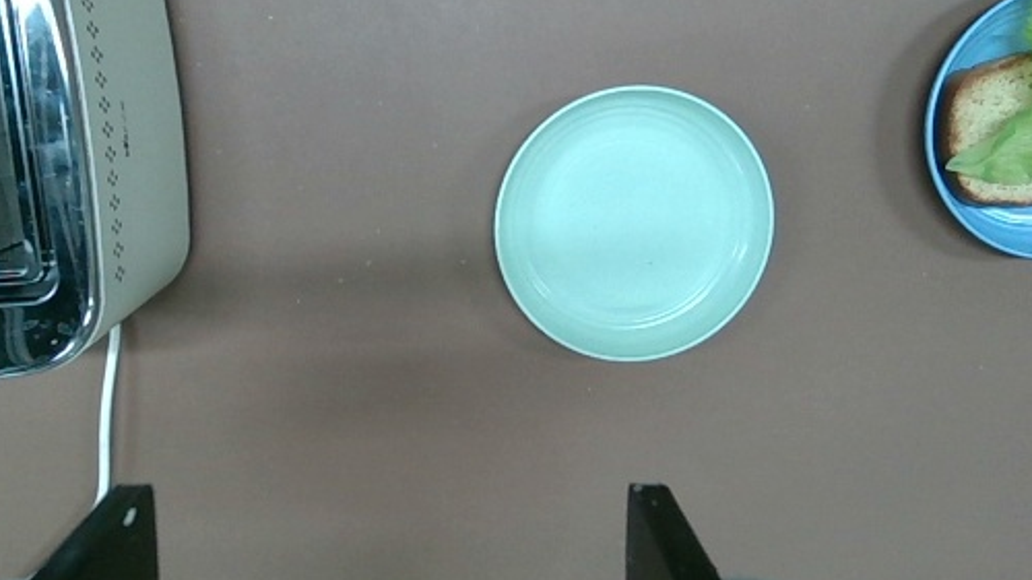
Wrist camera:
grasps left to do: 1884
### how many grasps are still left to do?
1884 grasps

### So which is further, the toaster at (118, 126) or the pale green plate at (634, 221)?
The pale green plate

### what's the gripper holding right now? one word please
nothing

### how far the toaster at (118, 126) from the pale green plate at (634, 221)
Roughly 35.3 cm

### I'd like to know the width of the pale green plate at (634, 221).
Roughly 20.0 cm

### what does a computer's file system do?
it organizes how files are stored and found on a drive.

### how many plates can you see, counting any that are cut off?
there are two plates.

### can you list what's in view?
there's a toaster with a white cord, a pale green plate, a blue plate with bread and some green leaf on it, and two dark gripper fingers.

